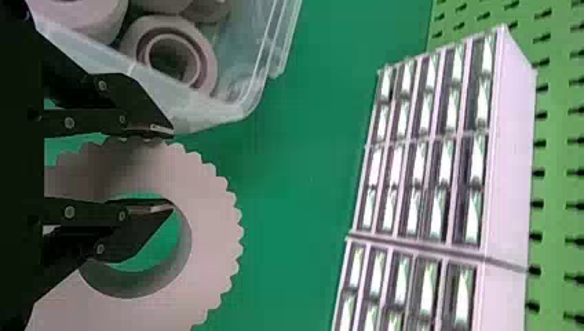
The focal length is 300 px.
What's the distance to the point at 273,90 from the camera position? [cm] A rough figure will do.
45 cm or so.
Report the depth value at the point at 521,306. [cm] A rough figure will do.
Looks like 42 cm.
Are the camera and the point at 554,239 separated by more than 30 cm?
Yes.
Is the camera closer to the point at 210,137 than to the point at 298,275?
Yes.
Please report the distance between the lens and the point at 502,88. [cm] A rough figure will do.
Depth: 41 cm.
